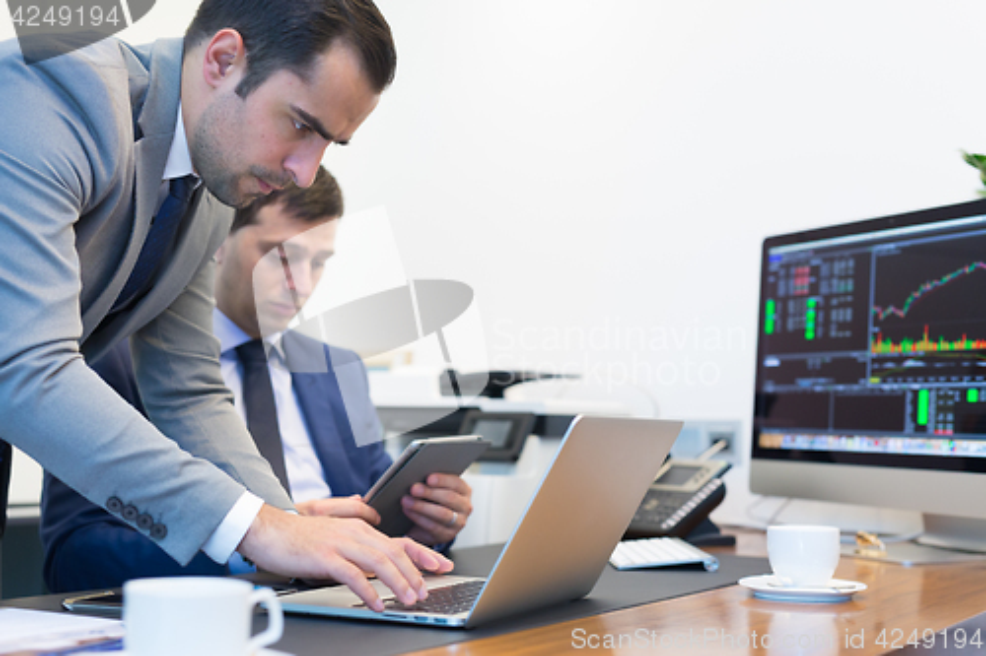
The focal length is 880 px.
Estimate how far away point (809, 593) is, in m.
0.93
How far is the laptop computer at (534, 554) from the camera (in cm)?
82.4
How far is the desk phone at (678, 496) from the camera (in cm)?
146.4
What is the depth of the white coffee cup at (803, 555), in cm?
93.9
